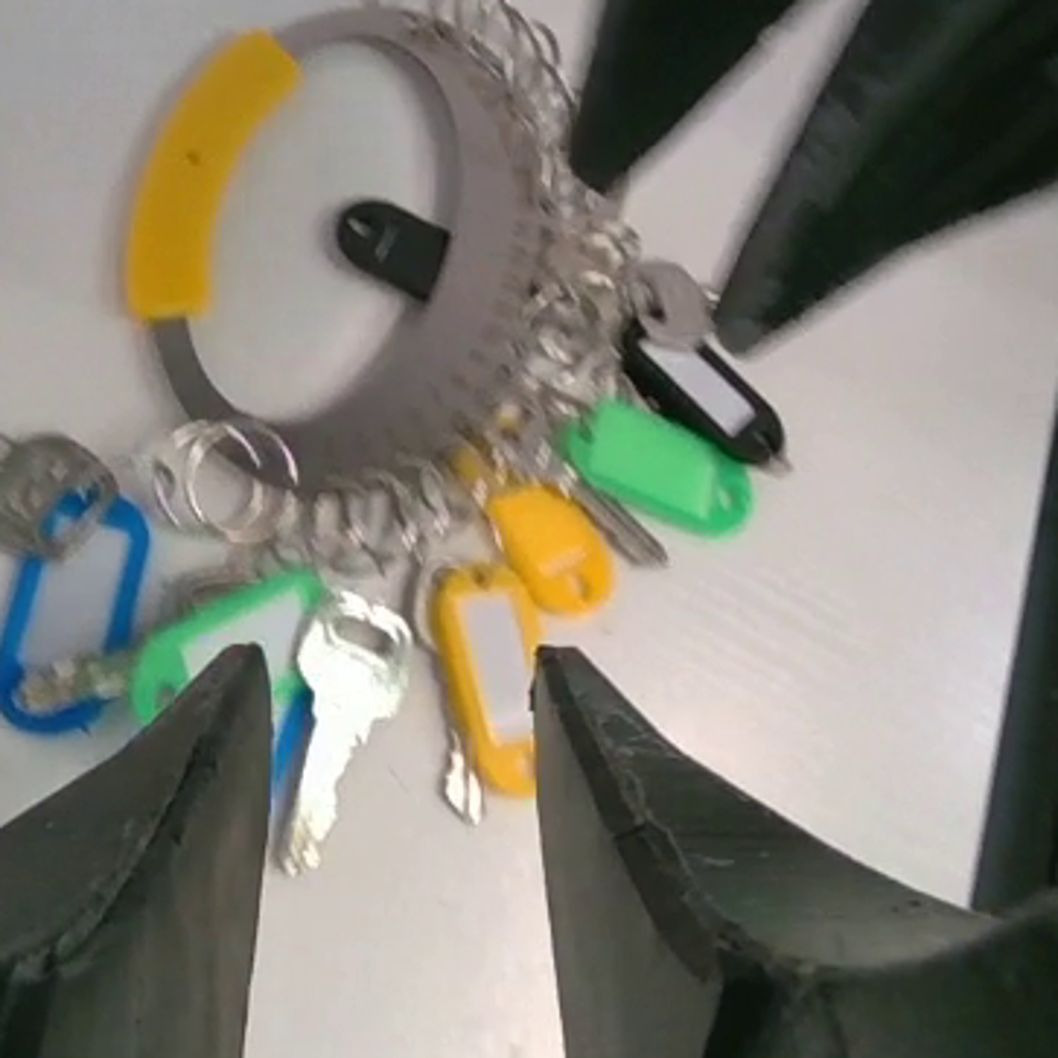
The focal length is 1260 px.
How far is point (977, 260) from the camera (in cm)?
35.1
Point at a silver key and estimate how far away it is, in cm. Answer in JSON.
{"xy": [24, 473], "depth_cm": 24.1}
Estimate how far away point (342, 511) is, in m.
0.260
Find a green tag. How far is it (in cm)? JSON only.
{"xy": [636, 453], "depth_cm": 28.4}
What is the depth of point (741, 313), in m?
0.172
